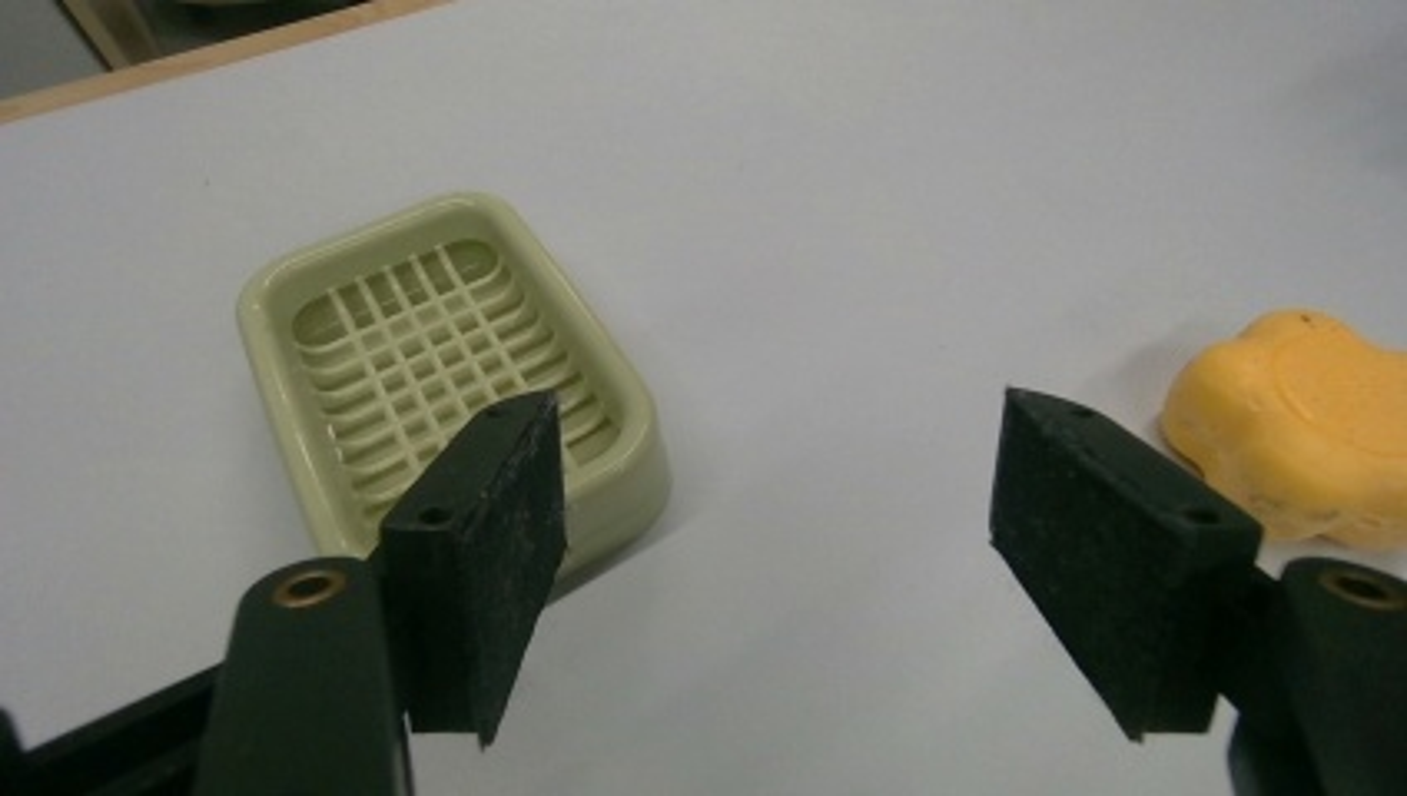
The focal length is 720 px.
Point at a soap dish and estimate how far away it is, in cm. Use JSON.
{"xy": [423, 320], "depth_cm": 22.1}
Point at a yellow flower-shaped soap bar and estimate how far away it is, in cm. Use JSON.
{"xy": [1285, 399], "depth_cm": 17.5}
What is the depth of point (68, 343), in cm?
23.5
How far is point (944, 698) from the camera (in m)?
0.166
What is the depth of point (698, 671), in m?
0.171
